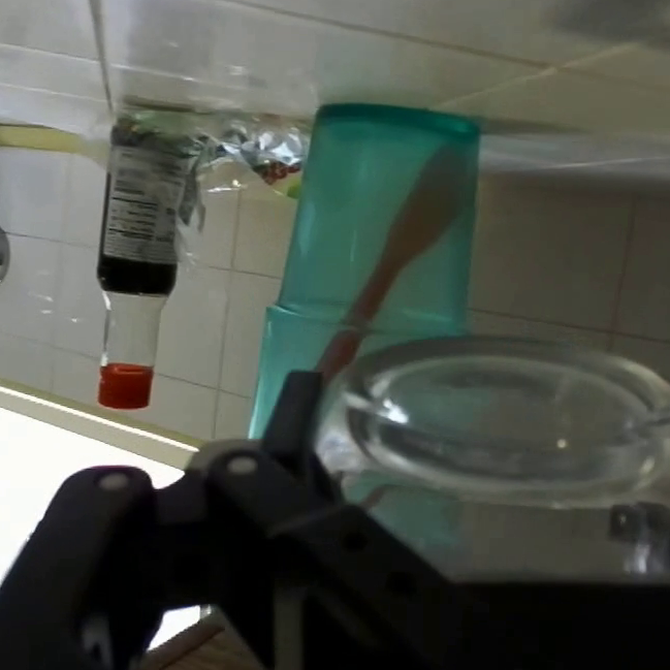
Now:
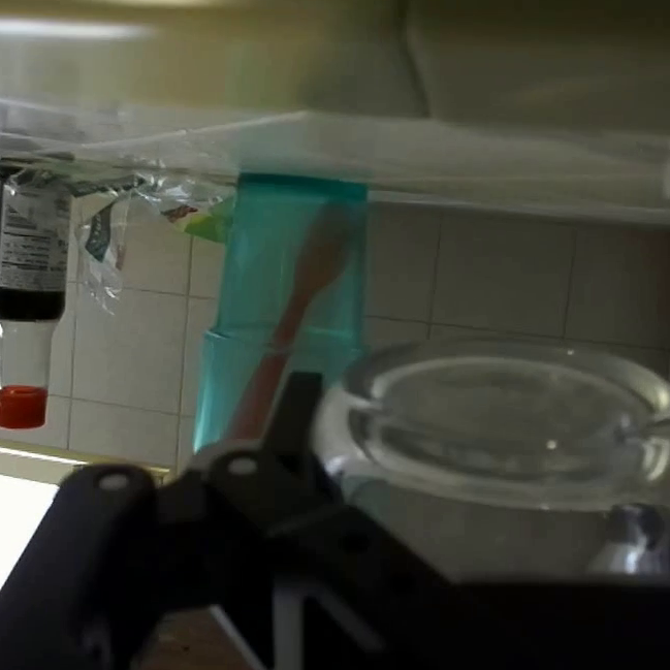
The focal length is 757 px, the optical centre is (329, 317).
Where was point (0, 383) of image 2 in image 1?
[106, 359]
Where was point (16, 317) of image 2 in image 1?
[123, 289]
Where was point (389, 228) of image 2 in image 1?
[568, 216]
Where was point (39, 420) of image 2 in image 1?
[144, 401]
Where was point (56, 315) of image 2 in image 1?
[165, 289]
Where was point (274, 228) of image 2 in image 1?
[351, 176]
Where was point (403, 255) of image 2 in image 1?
[583, 249]
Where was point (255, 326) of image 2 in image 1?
[326, 300]
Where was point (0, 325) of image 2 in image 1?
[108, 297]
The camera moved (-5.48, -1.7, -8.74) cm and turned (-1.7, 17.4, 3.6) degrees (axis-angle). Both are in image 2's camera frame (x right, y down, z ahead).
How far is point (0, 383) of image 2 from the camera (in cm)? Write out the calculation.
In image 1: (106, 359)
Lens distortion: small
Corrected for the turn = (106, 359) rotated by (1.7, -17.4, -3.6) degrees = (-174, 365)
Disparity in x = -174 - 0 = -174 px
Pixels from centre = -174 - 329 = -503 px
Depth = (focal length * move right - pixels from centre * move ahead) / disparity = (757 * (-5.48) - (-503) * (-8.74)) / (-174) = (-4148.36 - 4396.22) / (-174) = -8544.58 / (-174) = 49.1 cm
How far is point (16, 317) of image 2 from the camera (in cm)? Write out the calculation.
In image 1: (123, 289)
Lens distortion: small
Corrected for the turn = (123, 289) rotated by (1.7, -17.4, -3.6) degrees = (-158, 283)
Disparity in x = -158 - 16 = -174 px
Pixels from centre = -158 - 329 = -487 px
Depth = (focal length * move right - pixels from centre * move ahead) / disparity = (757 * (-5.48) - (-487) * (-8.74)) / (-174) = (-4148.36 - 4256.38) / (-174) = -8404.74 / (-174) = 48.3 cm
